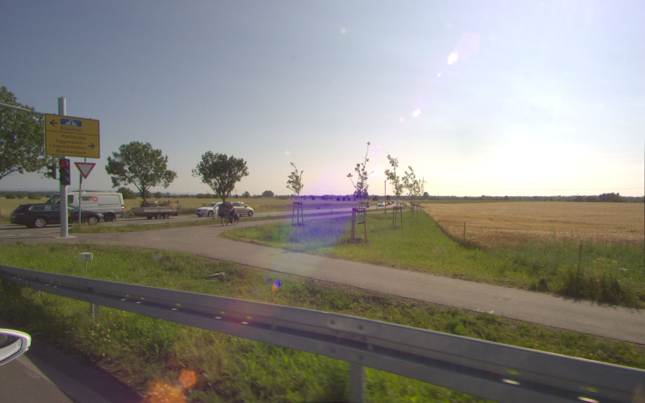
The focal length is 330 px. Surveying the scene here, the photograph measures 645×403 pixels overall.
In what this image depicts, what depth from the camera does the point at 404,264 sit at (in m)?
12.0

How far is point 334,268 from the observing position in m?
10.7

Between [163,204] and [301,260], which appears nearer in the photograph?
[301,260]

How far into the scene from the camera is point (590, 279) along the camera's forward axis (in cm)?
920

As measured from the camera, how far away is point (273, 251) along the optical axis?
43.6 ft

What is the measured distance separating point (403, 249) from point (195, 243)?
944 cm

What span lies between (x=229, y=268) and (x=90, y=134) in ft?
36.1

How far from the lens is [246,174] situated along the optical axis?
59364 mm

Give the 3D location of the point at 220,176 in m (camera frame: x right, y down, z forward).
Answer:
(-16.67, -4.85, 53.66)

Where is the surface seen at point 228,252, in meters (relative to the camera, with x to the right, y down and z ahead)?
(-3.57, 1.64, 12.48)

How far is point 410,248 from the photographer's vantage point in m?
15.7

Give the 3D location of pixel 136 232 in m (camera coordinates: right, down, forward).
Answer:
(-10.26, 1.30, 18.15)

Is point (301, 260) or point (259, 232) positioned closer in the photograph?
point (301, 260)

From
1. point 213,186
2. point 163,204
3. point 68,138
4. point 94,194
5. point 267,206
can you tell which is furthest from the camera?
point 267,206

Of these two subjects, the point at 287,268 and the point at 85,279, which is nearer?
the point at 85,279

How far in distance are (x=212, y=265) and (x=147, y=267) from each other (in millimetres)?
1933

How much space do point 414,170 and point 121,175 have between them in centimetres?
3742

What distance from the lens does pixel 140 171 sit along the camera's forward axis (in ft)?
138

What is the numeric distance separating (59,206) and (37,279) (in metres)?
20.7

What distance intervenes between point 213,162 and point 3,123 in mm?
25286

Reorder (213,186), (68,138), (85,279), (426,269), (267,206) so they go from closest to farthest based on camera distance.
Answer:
1. (85,279)
2. (426,269)
3. (68,138)
4. (213,186)
5. (267,206)

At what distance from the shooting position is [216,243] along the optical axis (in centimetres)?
1504

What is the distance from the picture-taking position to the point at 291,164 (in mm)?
26878
